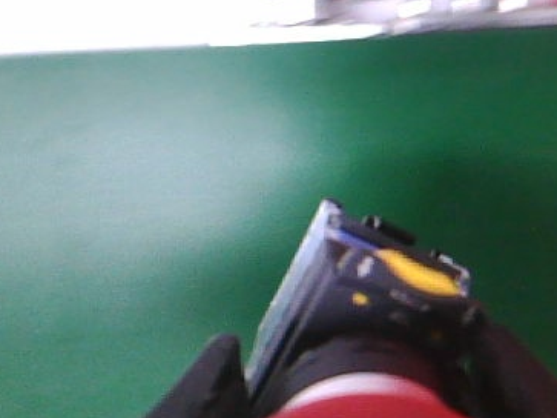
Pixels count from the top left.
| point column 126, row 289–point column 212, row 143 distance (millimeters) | 48 |
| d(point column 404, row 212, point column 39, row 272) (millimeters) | 103 |
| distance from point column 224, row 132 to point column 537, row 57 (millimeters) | 89 |
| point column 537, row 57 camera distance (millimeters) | 202 |
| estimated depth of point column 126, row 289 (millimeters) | 219 |
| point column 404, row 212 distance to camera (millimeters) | 212 |
